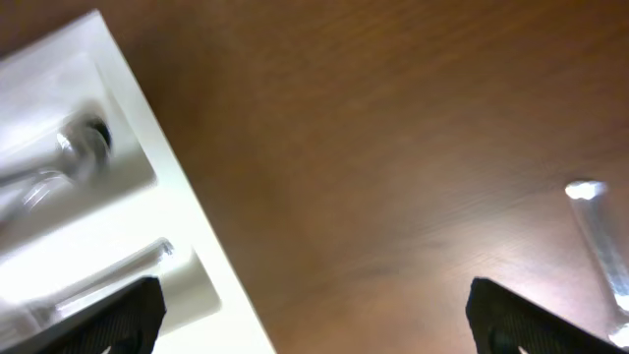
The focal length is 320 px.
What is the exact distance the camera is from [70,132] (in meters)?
0.257

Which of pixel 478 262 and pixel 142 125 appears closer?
pixel 142 125

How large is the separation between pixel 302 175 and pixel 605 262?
0.258m

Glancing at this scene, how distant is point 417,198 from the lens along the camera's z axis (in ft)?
0.848

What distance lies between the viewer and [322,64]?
251mm

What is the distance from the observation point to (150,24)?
0.253 metres

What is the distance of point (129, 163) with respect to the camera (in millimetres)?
257

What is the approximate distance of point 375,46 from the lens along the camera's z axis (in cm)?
24.8

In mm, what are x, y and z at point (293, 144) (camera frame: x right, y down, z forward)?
(-15, -26, 258)

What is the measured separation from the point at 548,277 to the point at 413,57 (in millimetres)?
213

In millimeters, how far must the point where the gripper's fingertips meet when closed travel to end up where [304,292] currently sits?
188

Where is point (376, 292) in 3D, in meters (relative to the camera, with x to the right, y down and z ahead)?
(0.055, 0.099, 0.269)

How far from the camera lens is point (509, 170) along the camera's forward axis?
253mm

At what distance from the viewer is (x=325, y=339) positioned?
0.902 ft

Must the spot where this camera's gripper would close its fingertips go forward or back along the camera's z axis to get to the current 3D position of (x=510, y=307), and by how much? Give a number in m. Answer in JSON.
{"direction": "back", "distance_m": 0.021}

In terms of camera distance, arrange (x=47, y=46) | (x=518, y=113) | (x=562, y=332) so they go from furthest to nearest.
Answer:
(x=518, y=113)
(x=47, y=46)
(x=562, y=332)

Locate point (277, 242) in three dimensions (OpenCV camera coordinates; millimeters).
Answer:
(-28, 56, 267)

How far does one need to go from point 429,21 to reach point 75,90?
27.2cm

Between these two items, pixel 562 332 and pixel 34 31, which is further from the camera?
pixel 34 31

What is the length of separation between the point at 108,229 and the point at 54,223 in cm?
4.4

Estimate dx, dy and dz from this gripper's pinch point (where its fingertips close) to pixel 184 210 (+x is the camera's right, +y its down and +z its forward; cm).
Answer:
(-8.6, -1.1, 12.1)

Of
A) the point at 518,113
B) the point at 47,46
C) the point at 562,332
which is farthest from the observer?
the point at 518,113

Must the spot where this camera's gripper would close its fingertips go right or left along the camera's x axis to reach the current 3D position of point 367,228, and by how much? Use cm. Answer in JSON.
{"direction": "right", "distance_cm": 4.6}

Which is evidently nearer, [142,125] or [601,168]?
[142,125]

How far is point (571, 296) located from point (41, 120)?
0.454 metres

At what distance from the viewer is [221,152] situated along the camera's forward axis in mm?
261
